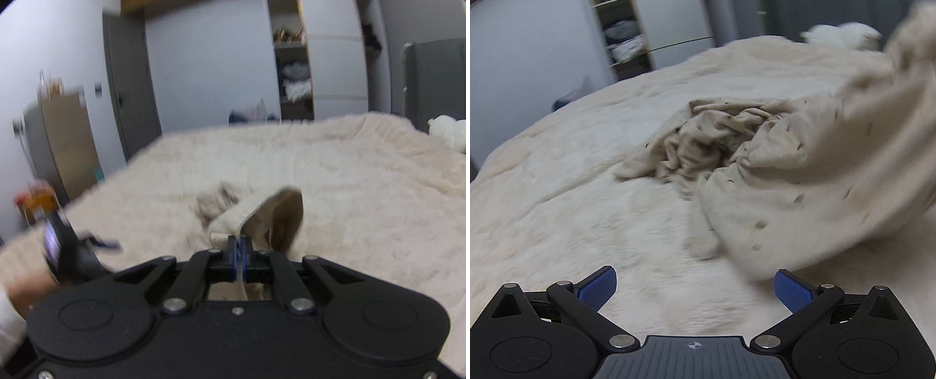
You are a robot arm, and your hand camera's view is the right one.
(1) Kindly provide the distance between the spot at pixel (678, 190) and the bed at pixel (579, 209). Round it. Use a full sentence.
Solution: The distance from the spot at pixel (678, 190) to the bed at pixel (579, 209) is 18cm.
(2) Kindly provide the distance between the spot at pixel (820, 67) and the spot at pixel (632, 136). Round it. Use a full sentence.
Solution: The distance from the spot at pixel (820, 67) to the spot at pixel (632, 136) is 75cm.
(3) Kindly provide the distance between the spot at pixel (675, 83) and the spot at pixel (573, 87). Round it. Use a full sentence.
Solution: The distance from the spot at pixel (675, 83) to the spot at pixel (573, 87) is 134cm.
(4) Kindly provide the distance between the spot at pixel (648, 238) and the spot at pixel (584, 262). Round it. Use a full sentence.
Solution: The distance from the spot at pixel (648, 238) to the spot at pixel (584, 262) is 9cm.
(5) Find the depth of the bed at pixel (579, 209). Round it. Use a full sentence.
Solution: The camera sees the bed at pixel (579, 209) at a depth of 37cm.
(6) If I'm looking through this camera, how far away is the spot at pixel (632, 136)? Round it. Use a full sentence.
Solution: Relative to the camera, the spot at pixel (632, 136) sits at a depth of 59cm.
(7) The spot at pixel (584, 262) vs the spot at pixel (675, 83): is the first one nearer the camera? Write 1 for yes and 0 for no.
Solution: 1
